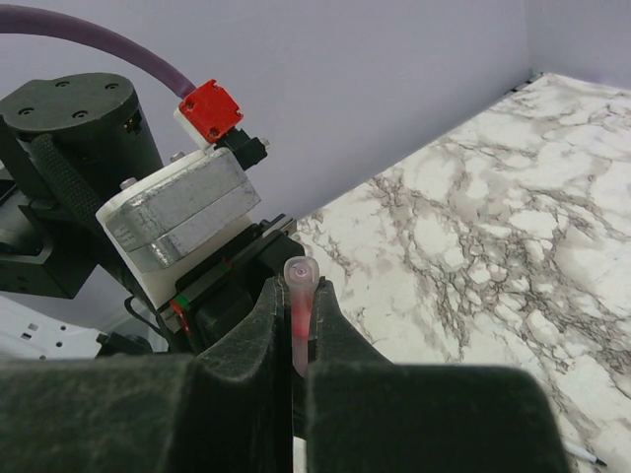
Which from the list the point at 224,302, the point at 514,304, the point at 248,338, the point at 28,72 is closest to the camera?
the point at 248,338

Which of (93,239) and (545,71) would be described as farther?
(545,71)

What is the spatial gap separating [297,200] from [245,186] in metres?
0.592

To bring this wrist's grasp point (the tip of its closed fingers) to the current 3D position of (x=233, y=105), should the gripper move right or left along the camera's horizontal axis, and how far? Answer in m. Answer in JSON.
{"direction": "left", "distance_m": 0.025}

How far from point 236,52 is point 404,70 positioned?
0.925 feet

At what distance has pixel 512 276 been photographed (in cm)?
43.1

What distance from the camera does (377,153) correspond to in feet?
2.353

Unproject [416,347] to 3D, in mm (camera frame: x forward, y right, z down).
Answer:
(423, 108, 119)

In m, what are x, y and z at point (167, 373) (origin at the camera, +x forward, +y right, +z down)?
(0.037, -0.014, 0.013)

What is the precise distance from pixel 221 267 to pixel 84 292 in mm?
654

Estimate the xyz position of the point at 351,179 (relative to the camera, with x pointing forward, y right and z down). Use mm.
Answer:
(731, 62, -112)

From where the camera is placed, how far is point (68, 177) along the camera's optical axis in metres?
0.174

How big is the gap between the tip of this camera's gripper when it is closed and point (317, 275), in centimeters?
1.9

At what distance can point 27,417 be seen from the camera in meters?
0.031

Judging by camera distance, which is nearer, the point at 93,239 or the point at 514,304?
the point at 93,239

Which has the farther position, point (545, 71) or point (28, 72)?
point (545, 71)

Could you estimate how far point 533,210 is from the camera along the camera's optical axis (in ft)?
1.577

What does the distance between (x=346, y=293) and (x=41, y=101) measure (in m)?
0.408

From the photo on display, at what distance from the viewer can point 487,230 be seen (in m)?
0.492

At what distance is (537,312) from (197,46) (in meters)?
0.544

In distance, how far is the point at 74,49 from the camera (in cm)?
49.4

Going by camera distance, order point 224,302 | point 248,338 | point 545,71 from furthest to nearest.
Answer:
1. point 545,71
2. point 224,302
3. point 248,338

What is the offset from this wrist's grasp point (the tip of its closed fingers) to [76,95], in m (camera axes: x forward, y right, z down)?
(0.030, -0.108, -0.087)

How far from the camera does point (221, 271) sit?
168 mm

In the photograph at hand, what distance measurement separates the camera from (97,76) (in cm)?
19.1

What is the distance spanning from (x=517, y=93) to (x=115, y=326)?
841 mm

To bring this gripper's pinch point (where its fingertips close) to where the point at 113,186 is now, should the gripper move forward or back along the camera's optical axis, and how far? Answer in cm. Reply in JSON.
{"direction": "forward", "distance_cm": 3.5}
